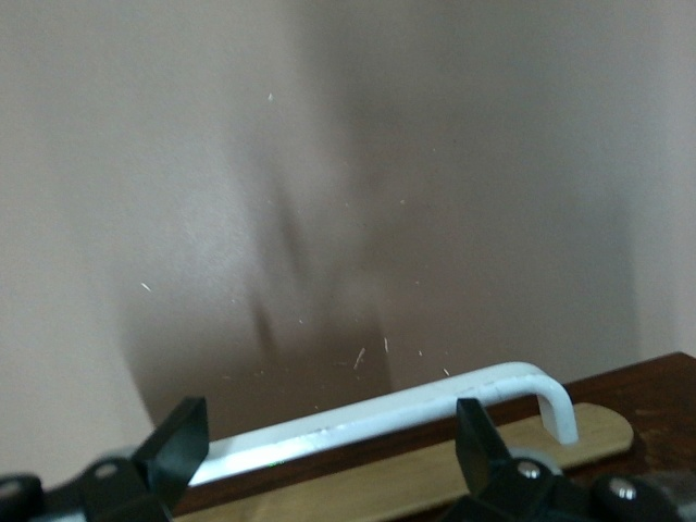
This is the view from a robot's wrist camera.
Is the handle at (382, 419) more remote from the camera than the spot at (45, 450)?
no
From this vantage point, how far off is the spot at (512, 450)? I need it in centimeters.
15.9 cm
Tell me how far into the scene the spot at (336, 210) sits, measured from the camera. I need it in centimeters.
27.6 cm
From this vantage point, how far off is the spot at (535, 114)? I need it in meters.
0.274 m
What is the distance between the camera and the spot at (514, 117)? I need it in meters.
0.274 m
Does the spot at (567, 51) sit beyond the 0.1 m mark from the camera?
yes
